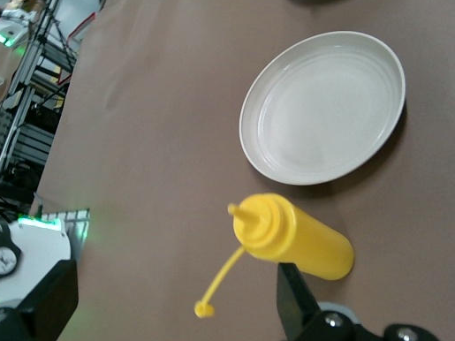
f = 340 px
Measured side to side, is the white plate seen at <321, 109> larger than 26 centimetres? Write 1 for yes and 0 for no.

0

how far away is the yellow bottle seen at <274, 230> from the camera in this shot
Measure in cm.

23.1 centimetres

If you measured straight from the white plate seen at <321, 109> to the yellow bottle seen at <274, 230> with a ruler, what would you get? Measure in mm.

229 millimetres

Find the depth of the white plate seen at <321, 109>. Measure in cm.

41.3 centimetres

